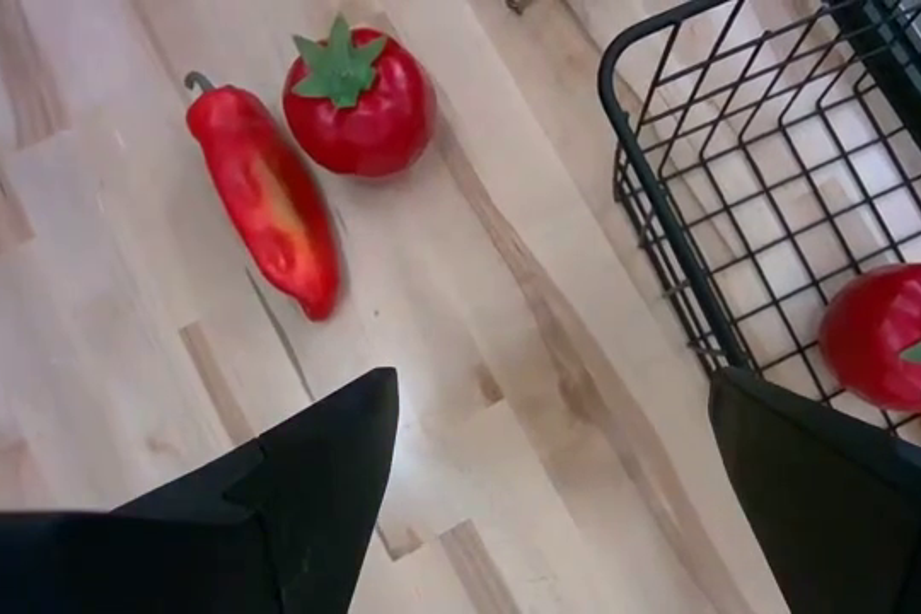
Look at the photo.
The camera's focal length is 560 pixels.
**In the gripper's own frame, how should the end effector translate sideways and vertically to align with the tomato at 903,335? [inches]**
The gripper should go 6.1 in right and 1.6 in down.

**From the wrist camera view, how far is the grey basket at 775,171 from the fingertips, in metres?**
It's 0.255 m.

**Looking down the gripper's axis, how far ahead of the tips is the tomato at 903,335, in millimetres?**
119 mm in the pointing direction.

